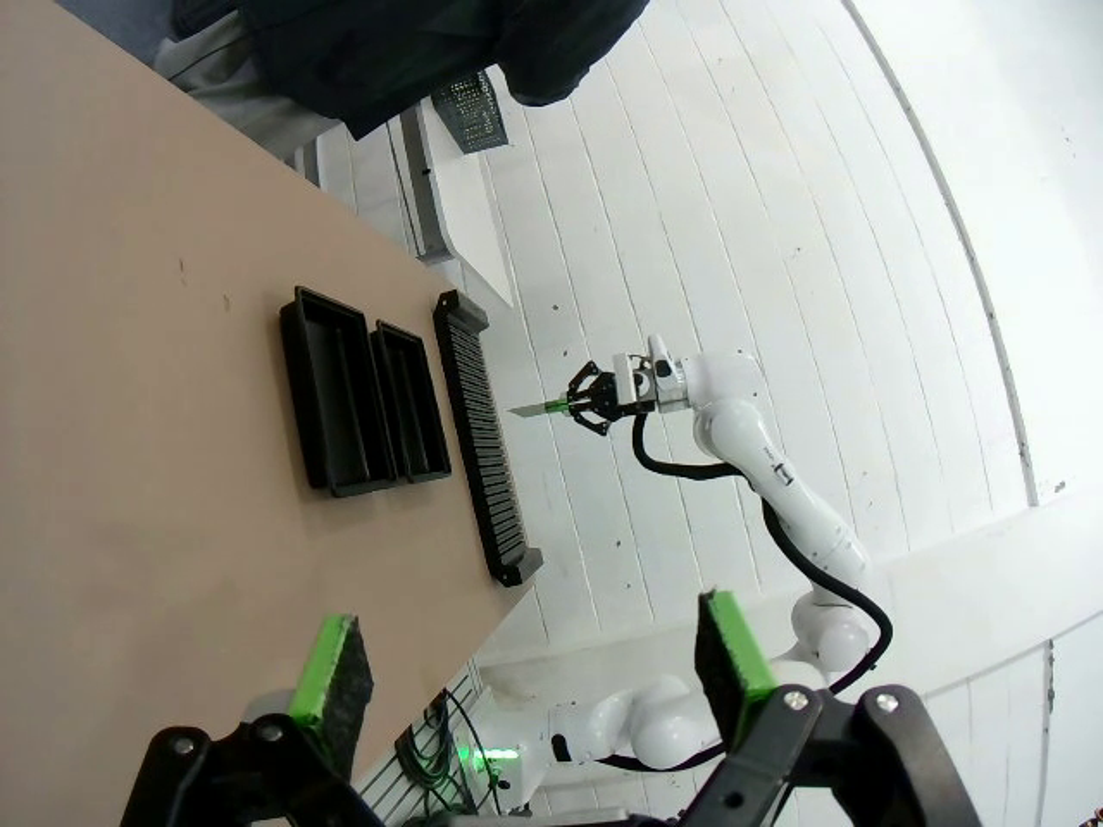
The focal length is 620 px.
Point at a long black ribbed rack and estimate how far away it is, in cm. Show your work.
Pixel: (457, 317)
Endpoints: (452, 291), (519, 583)
Size in pixels = √((519 − 452)² + (583 − 291)²) = 300 px
Actual size ≈ 47.1 cm
Distance = focal length × actual size ÷ size in pixels = 620 × 47.1 ÷ 300 = 97.3 cm
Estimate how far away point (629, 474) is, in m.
2.079
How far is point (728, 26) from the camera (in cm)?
212.2
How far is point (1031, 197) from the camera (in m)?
1.815
